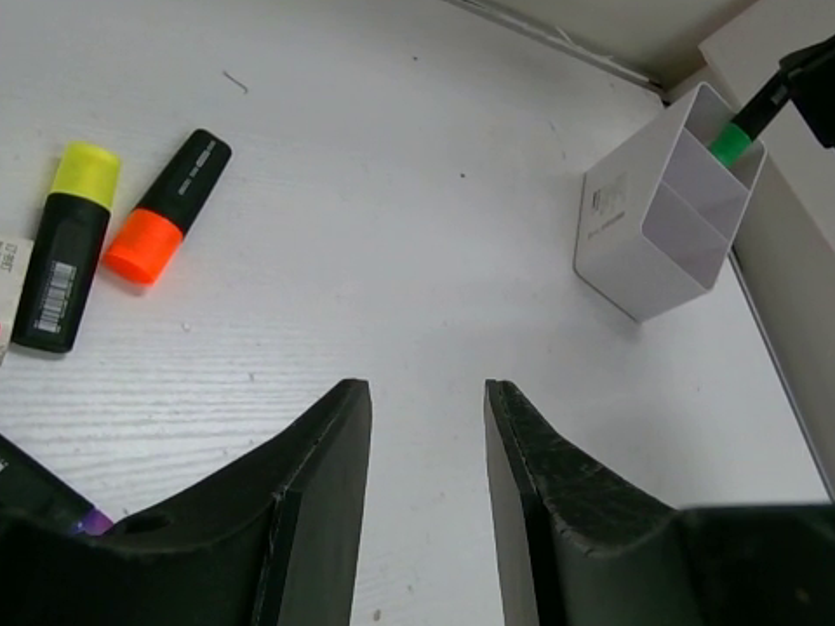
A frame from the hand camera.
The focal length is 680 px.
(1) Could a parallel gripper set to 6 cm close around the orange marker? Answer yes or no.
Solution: Yes
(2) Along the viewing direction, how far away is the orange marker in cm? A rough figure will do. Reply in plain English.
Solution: The distance between the camera and the orange marker comes out to 34 cm.
